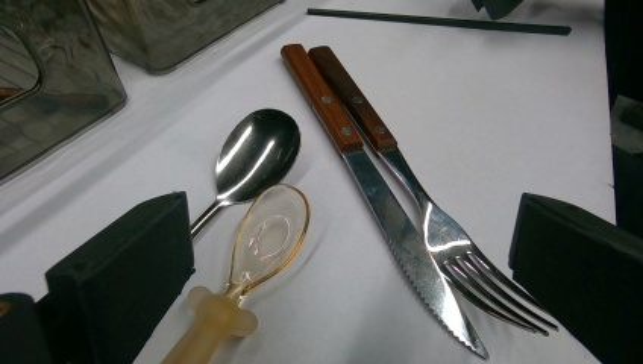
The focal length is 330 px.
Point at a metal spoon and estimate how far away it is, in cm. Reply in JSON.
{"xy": [254, 155], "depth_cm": 15.8}
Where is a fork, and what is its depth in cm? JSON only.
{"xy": [425, 211], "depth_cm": 15.8}
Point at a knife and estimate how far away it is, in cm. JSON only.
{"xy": [364, 175], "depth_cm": 16.6}
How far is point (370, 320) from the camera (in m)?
0.128
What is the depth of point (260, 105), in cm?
19.9
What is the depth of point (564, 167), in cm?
19.0
